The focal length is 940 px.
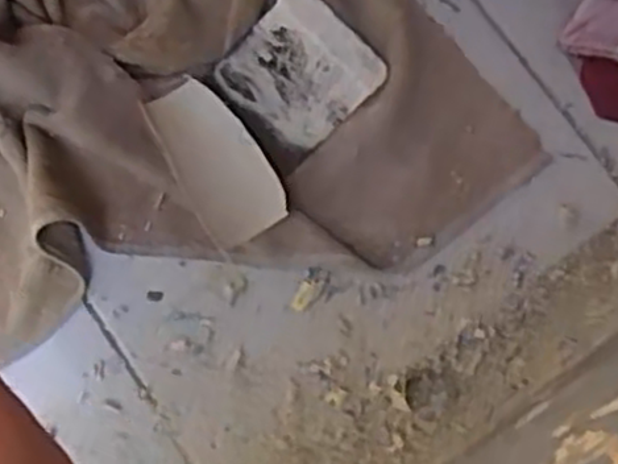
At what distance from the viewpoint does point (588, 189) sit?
0.582 metres

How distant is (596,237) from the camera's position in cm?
58.0

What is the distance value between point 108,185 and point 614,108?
12.19 inches

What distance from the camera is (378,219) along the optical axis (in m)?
0.563

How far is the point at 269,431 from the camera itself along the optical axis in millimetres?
545

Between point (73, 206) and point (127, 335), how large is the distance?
8.1cm

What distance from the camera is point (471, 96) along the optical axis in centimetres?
58.1

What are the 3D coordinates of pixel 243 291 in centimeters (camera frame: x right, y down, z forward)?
(-3.9, 3.4, 55.3)

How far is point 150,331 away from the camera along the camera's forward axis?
21.45 inches

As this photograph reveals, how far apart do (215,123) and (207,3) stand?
83 millimetres

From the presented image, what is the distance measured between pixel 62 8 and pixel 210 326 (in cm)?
21.4

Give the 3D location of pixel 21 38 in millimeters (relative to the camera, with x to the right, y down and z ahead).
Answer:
(-170, -114, 538)

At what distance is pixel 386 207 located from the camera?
1.855 feet

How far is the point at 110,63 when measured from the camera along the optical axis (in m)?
0.540

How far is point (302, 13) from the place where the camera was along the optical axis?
1.874 feet

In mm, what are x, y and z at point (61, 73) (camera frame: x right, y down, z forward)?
(-143, -92, 528)

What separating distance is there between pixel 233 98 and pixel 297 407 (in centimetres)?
18.4

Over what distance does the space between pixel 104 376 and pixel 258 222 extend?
126mm
